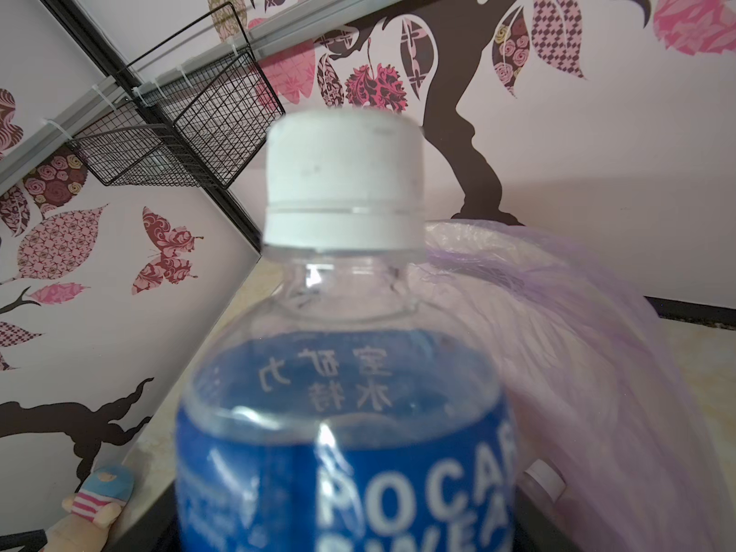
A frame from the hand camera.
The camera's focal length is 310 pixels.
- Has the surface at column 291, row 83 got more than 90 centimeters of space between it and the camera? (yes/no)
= No.
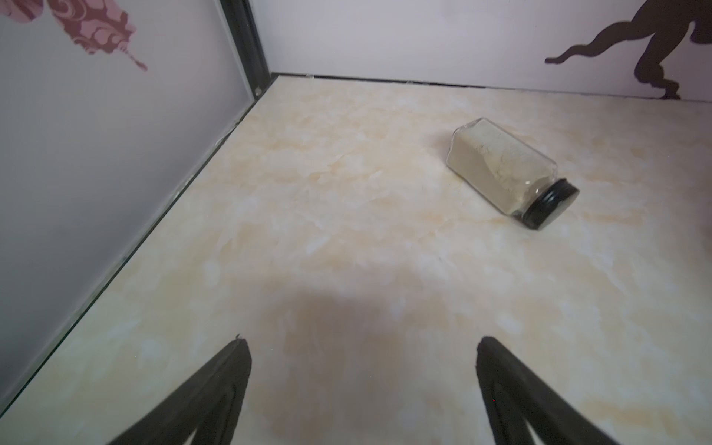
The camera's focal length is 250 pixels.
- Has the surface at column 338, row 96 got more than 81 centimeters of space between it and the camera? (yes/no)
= No.
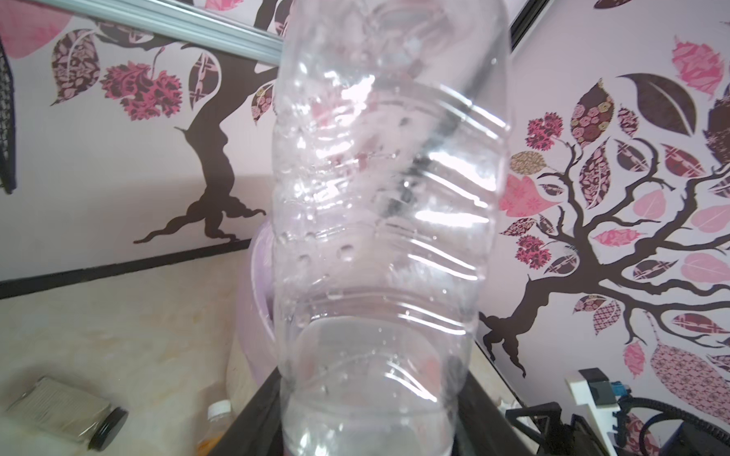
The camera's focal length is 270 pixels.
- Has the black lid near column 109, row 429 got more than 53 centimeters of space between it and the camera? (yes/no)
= No.
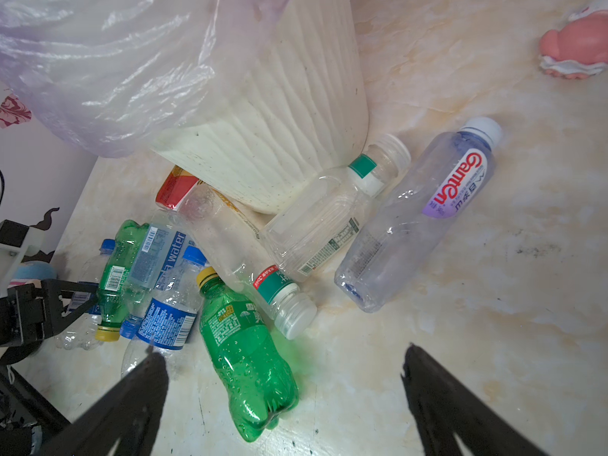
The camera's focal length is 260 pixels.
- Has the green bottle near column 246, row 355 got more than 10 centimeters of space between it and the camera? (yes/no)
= Yes.
